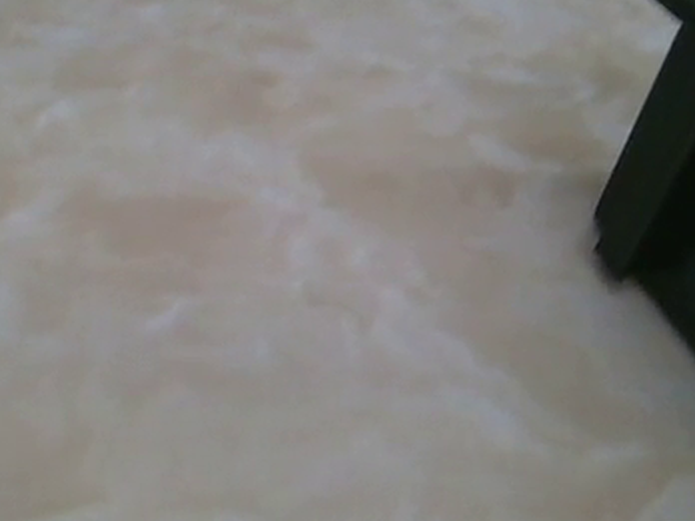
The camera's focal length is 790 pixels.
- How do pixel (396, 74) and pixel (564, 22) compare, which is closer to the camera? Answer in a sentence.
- It's pixel (396, 74).
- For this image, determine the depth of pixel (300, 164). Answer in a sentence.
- I'd say 0.267 m.
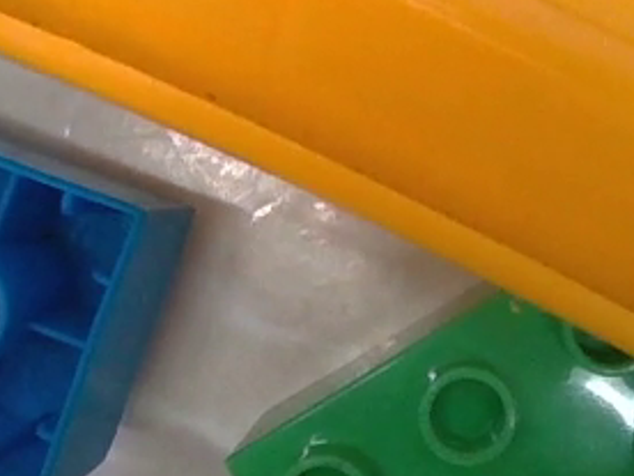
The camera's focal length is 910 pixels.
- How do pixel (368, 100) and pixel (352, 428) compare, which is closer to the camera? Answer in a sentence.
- It's pixel (368, 100).
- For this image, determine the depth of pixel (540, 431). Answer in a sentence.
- I'd say 0.087 m.
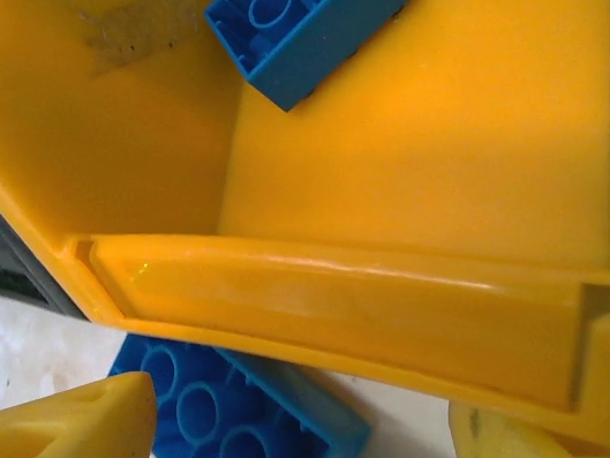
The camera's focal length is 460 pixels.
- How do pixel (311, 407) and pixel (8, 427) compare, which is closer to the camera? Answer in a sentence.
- It's pixel (8, 427).
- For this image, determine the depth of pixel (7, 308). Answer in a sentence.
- I'd say 0.196 m.
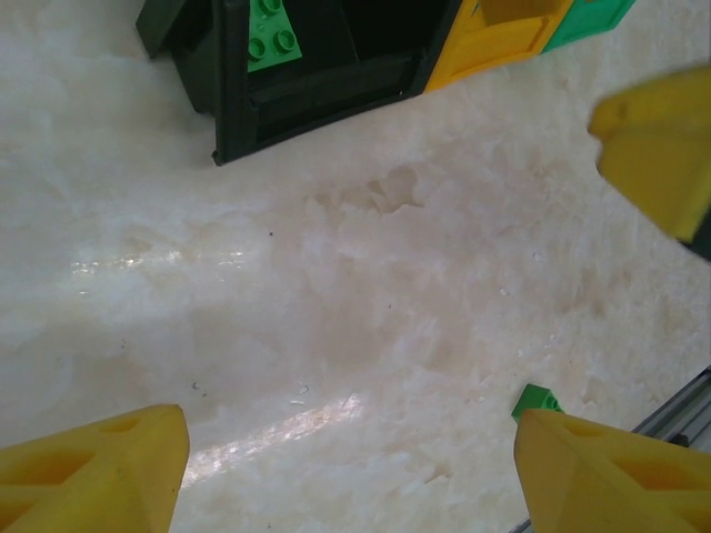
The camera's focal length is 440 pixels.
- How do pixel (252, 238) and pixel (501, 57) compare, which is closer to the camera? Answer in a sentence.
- It's pixel (252, 238).
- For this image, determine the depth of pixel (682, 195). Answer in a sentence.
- I'd say 0.129 m.
